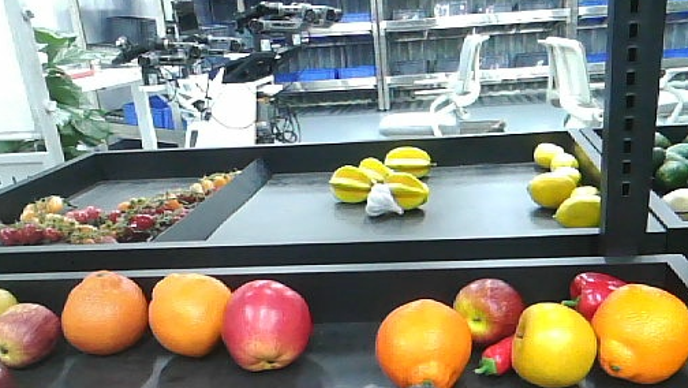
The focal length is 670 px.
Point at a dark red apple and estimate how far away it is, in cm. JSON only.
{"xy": [23, 336], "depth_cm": 76.2}
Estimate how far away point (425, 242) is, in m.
0.905
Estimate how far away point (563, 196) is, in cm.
119.1
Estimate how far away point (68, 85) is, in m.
2.372
